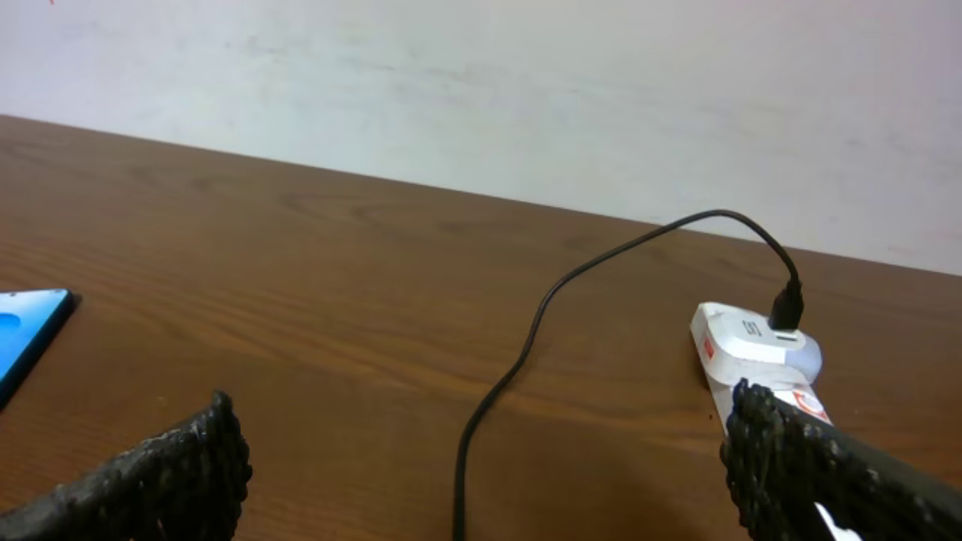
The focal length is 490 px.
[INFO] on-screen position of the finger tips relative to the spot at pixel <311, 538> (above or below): Above
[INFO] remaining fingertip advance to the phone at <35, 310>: 23 cm
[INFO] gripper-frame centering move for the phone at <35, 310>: Left by 32 cm, down by 10 cm
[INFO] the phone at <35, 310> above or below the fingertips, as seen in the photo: Above
